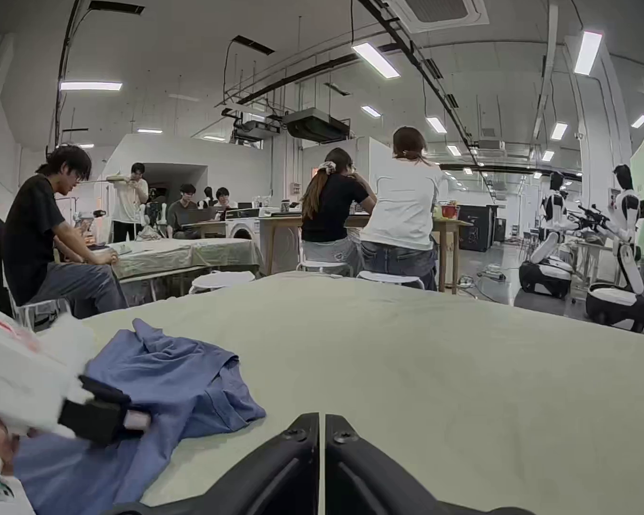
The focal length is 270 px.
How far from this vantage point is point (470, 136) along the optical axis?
683.1 cm

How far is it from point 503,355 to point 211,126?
25.739 feet

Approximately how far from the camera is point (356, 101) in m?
7.143

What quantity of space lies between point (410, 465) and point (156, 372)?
379 millimetres

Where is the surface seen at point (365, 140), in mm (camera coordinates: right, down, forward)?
(1119, -3125, 6764)

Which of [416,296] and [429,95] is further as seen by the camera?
[429,95]

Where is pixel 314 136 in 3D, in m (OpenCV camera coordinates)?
(-0.212, -3.333, 7.011)

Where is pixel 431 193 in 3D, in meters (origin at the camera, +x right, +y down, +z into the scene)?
(0.543, -0.335, 1.280)

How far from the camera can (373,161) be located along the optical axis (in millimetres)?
6828

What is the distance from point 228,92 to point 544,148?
855.0 centimetres

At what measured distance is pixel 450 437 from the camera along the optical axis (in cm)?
23.2

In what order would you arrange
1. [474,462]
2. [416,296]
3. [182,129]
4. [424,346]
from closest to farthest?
[474,462] < [424,346] < [416,296] < [182,129]

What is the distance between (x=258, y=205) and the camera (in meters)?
2.704

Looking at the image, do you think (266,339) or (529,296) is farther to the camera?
(529,296)

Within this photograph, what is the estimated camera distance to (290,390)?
1.107 feet

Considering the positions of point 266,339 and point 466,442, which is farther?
point 266,339

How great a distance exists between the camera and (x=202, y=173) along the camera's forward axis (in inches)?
259.12

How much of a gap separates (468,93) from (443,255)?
277.16 inches

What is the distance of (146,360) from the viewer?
1.177 ft

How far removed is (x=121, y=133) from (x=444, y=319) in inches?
333.29

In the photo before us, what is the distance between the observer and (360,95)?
699.9cm

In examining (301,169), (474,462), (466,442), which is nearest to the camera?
(474,462)

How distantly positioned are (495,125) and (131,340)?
29.556 ft
